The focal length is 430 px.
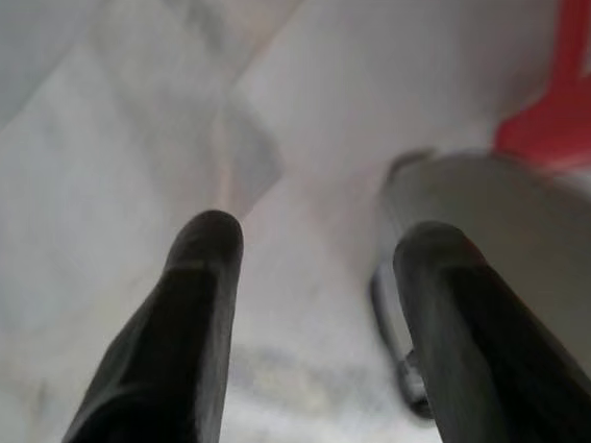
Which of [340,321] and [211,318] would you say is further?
[340,321]

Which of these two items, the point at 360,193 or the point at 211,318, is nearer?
the point at 211,318

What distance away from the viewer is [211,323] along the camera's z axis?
6.5 cm

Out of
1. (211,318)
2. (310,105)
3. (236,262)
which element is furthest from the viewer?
(310,105)

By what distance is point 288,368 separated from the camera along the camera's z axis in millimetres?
542

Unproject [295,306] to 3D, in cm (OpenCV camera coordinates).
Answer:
(0.1, 11.0, 53.7)

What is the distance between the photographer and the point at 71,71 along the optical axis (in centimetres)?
54.9

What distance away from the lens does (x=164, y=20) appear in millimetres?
532

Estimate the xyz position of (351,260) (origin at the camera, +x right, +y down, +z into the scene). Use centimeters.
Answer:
(7.1, 4.9, 52.6)

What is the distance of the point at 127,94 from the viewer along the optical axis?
0.542m

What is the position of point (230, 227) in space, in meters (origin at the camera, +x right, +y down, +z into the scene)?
(-0.015, 0.002, 0.099)

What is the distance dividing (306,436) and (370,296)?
8.12 inches

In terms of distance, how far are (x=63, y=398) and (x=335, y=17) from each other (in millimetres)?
629

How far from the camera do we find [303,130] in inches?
20.54

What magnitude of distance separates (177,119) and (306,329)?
1.034ft

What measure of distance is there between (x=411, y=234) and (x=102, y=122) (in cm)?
54.4

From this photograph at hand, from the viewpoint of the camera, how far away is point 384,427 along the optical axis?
21.17 inches

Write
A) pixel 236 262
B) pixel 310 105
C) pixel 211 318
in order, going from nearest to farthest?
1. pixel 211 318
2. pixel 236 262
3. pixel 310 105

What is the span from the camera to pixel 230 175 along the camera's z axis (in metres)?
0.535

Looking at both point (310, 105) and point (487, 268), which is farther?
point (310, 105)

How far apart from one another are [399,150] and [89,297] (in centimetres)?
45.3

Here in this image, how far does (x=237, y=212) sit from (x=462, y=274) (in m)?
0.475

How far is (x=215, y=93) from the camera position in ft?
1.739
